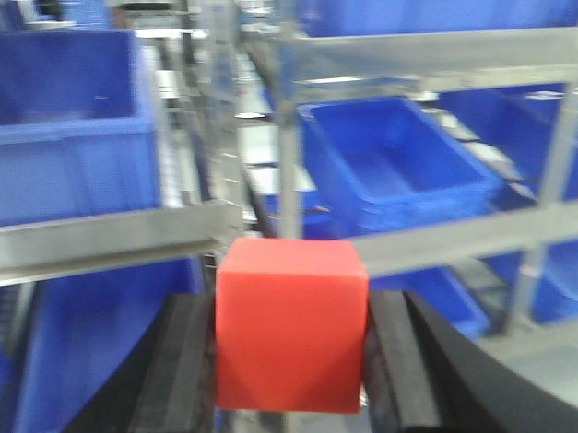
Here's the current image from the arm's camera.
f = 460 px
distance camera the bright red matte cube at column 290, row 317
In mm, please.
100 millimeters.
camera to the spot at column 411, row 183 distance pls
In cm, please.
128.2 centimeters.
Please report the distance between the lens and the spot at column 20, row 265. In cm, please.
68.5 centimeters.
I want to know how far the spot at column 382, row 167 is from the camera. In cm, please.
134.6 centimeters.
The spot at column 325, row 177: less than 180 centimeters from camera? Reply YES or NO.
YES.
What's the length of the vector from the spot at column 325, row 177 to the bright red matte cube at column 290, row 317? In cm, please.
102.1 centimeters.
